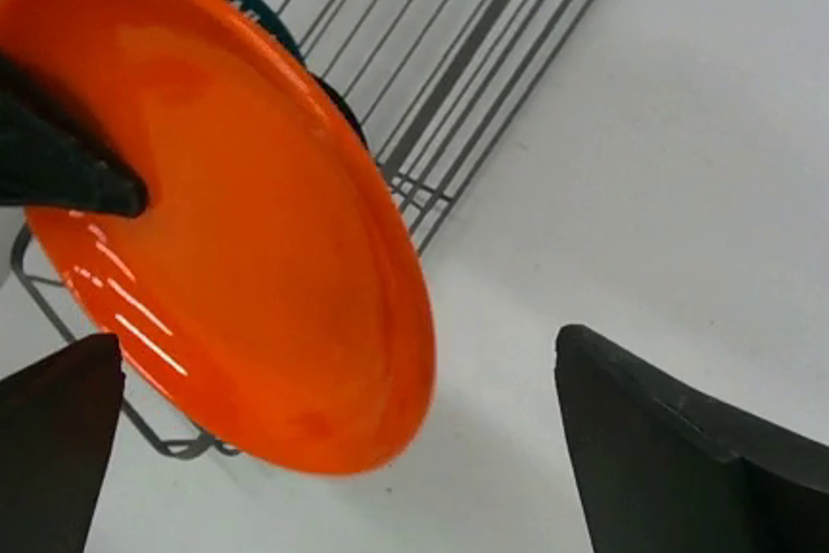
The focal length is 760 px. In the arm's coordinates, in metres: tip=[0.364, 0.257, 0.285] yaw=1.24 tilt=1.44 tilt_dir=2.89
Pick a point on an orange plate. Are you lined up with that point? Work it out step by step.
Orange plate: at (265, 298)
Going straight down, the gripper lands at: (420, 398)
Error right in the image ≈ -0.046 m
Error up in the image ≈ 0.037 m
Image right, in the arm's axes = (cos(yaw), sin(yaw)) = (cos(1.24), sin(1.24)) = (0.325, 0.946)
Image up, in the arm's axes = (-sin(yaw), cos(yaw)) = (-0.946, 0.325)
Move = error right * image right + error up * image up = -0.046 * (0.325, 0.946) + 0.037 * (-0.946, 0.325) = (-0.050, -0.031) m
Goal = tip + move = (0.364, 0.257) + (-0.050, -0.031) = (0.314, 0.226) m
Distance to move = sqrt((-0.050)^2 + (-0.031)^2) = 0.059 m
Lined up (within 0.02 m)? 0.059 >= 0.02, so no
